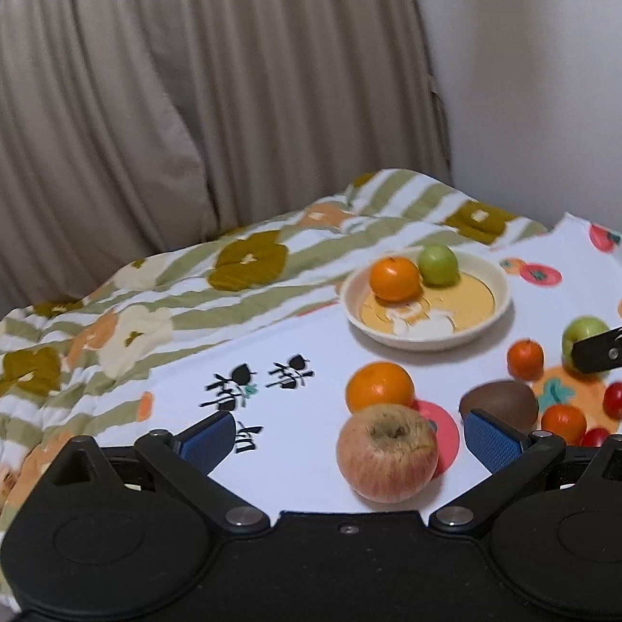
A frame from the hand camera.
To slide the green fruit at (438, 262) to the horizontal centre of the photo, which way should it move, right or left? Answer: Left.
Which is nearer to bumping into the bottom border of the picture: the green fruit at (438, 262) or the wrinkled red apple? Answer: The wrinkled red apple.
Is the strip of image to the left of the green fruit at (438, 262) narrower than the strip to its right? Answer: No.
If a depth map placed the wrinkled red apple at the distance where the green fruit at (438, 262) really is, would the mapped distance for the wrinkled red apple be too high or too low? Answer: Too high.
